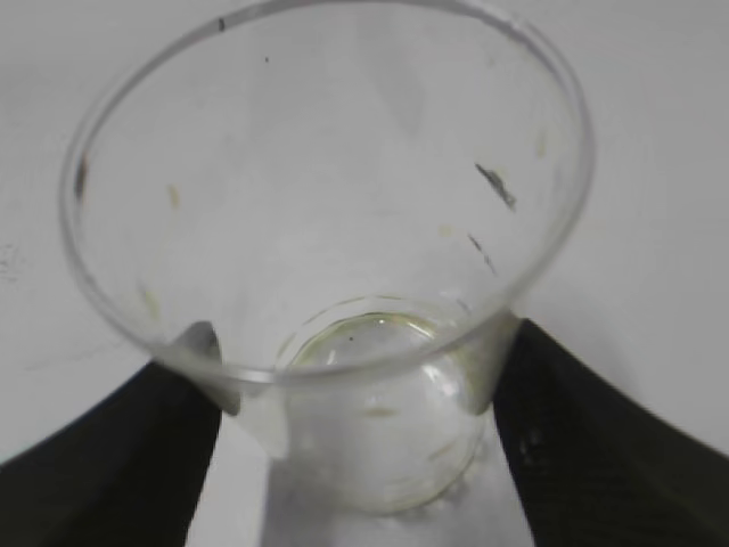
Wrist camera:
Point (580,481) is how far from the camera? Answer in centimetres. Tell me briefly.
The range from the camera to point (580,481) is 8.5 centimeters.
Does point (7,425) lie farther from the camera than point (124,457)?
Yes.
Point (210,496) is how far from the camera? Answer in centimetres. Tell me briefly.
The camera sees point (210,496) at a depth of 14.3 centimeters.
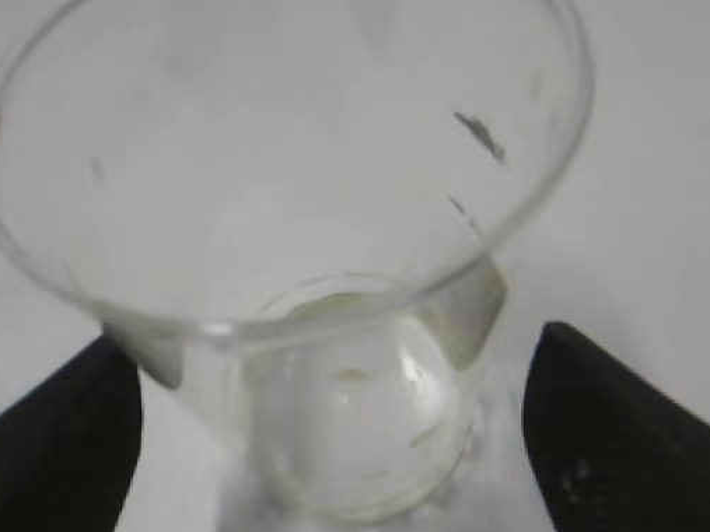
Point (692,517) is how far from the camera? Answer in centimetres. Tell me briefly.
The range from the camera to point (692,517) is 7.6 centimeters.
Does point (188,476) lie farther from the camera than point (671,408)?
Yes.
Point (28,454) is how far from the camera? Answer in centimetres. Tell me briefly.
The camera sees point (28,454) at a depth of 8.0 centimeters.
